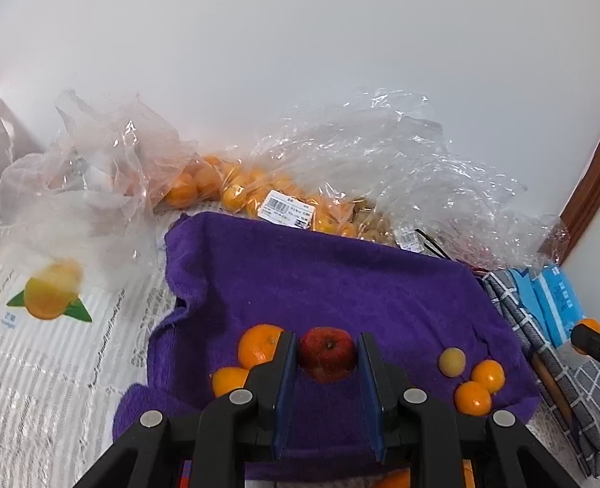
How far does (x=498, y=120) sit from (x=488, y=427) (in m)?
0.506

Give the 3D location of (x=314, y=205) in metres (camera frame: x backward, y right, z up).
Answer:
(-0.344, 0.016, 0.045)

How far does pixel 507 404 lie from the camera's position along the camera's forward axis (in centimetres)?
20.7

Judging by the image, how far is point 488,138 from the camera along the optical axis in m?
0.406

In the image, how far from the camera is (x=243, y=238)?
0.273m

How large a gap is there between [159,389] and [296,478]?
9.3 cm

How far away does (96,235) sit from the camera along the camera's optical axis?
0.802 ft

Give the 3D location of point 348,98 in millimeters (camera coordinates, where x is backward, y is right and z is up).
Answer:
(-366, 61, 199)

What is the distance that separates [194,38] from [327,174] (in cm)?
26.0

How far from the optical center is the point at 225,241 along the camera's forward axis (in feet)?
0.872

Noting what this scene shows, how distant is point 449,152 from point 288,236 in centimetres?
31.1

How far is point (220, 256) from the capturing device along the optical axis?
260 millimetres

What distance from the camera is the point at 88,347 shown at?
0.538ft

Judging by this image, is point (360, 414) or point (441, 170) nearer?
point (360, 414)

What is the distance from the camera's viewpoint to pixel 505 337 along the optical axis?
256 mm

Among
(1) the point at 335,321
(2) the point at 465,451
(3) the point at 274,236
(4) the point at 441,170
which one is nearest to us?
(2) the point at 465,451

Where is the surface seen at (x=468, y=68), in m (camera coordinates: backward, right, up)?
(-0.339, 0.245, 0.272)

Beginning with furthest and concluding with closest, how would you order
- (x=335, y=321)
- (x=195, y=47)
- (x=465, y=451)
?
(x=195, y=47) > (x=335, y=321) > (x=465, y=451)

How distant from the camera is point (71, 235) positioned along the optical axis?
0.761 feet

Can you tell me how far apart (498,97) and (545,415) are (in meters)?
0.473

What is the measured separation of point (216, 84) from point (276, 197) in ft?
0.582

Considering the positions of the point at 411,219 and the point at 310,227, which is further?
the point at 411,219
